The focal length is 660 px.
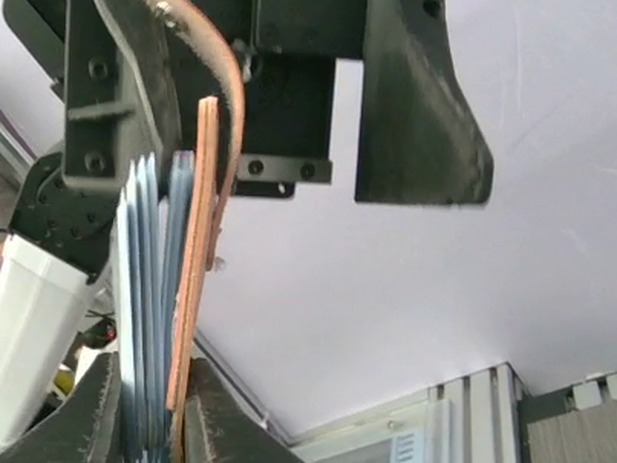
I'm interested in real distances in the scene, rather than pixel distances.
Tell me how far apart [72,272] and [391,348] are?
0.478 meters

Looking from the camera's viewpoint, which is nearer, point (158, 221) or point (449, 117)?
point (158, 221)

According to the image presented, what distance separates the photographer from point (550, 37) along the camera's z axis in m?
0.581

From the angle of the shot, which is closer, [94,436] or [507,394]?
[94,436]

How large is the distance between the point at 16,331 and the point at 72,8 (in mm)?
227

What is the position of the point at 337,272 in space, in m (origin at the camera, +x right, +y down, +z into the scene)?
(0.028, 0.044, 0.722)

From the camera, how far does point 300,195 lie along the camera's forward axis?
68.3 centimetres

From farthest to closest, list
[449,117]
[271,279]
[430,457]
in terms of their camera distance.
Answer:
[271,279], [430,457], [449,117]

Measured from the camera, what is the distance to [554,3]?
56.9 centimetres

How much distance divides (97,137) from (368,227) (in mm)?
502

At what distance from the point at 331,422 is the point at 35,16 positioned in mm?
648

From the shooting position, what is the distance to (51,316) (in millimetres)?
362

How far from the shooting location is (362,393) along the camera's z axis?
2.614 feet

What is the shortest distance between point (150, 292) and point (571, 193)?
58.4 cm

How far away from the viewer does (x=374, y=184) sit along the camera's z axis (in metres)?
0.228

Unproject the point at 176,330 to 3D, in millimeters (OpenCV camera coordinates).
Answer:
(-23, 17, 115)

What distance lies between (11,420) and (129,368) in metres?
0.326

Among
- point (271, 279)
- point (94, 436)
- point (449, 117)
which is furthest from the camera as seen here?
point (271, 279)

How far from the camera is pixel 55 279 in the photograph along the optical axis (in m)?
0.347

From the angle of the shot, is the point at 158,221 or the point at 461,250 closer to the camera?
the point at 158,221

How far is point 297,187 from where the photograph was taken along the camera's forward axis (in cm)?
67.9

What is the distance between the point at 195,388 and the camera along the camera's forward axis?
0.114 metres

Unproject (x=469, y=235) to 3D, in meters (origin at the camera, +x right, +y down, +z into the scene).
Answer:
(0.147, 0.005, 0.676)
